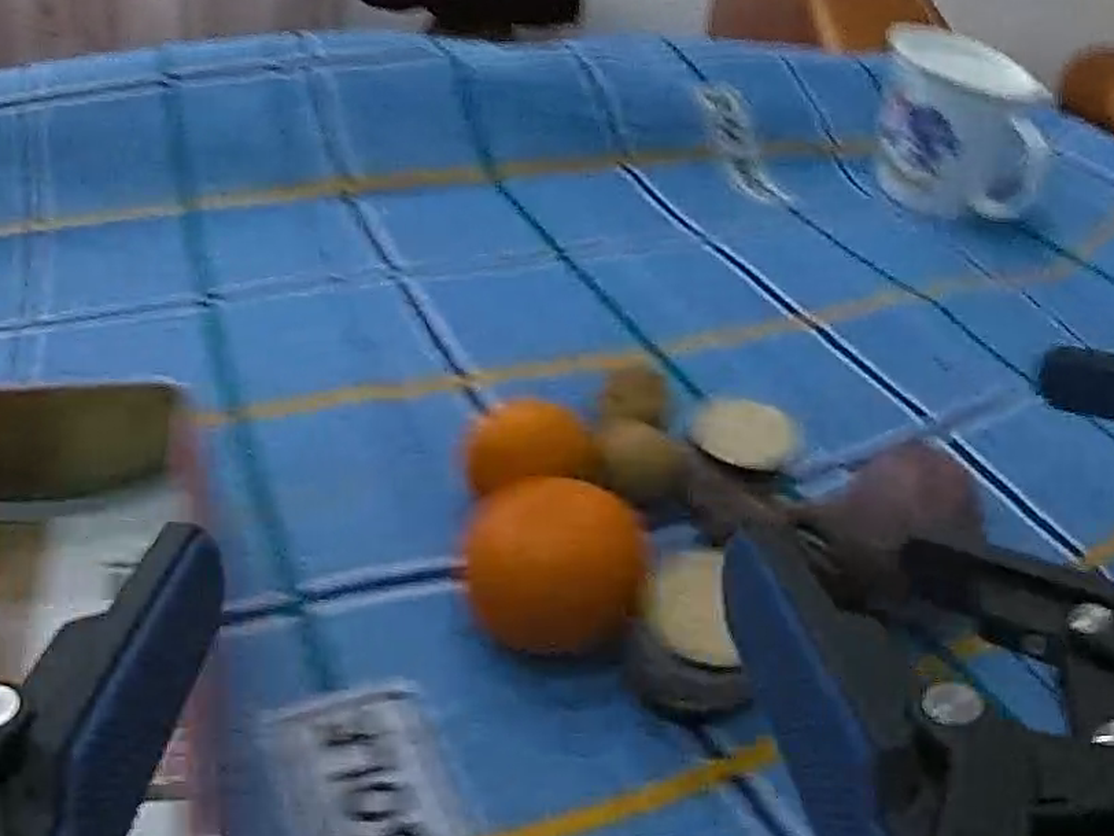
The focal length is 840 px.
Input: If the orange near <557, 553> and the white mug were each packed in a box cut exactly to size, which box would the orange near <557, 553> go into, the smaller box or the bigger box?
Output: The smaller box.
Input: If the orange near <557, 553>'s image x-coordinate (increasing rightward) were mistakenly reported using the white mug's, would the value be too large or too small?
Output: Too large.
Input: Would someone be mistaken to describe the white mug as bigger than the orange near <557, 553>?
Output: No.
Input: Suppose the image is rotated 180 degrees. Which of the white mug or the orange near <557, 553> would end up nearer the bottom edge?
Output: The white mug.
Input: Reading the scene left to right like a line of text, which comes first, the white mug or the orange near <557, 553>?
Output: The orange.
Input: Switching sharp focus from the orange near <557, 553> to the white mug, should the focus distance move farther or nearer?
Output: Farther.
